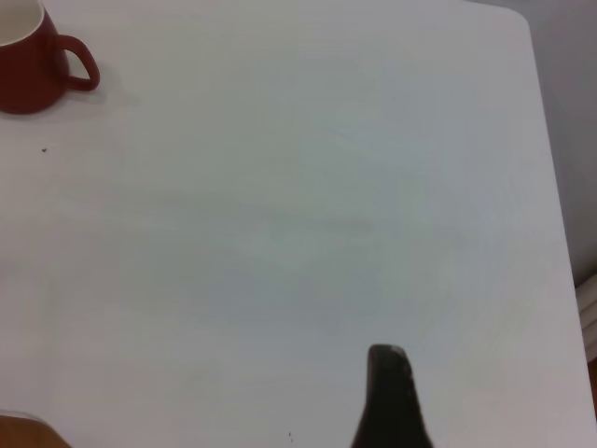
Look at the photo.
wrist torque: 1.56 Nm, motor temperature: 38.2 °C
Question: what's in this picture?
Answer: a mostly bare, pale table with a dark red mug in the top left corner and a dark gripper finger poking in at the bottom.

Question: am i right that point x=578, y=172 is further from camera than point x=302, y=379
(Y/N)
Answer: Y

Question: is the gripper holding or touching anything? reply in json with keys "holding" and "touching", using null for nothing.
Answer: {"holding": null, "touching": null}

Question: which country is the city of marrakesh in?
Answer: marrakesh is in morocco.

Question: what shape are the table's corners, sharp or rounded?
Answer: rounded, at least the visible one

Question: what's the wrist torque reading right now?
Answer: the wrist torque is 1.56 Nm.

Question: How far into the scene is point x=133, y=431, counting from the camera (cm)? Digits only.
Answer: 40

Question: Which one is less deep in the scene, the red cup at x=28, y=70 or point x=344, y=81?
Answer: red cup at x=28, y=70

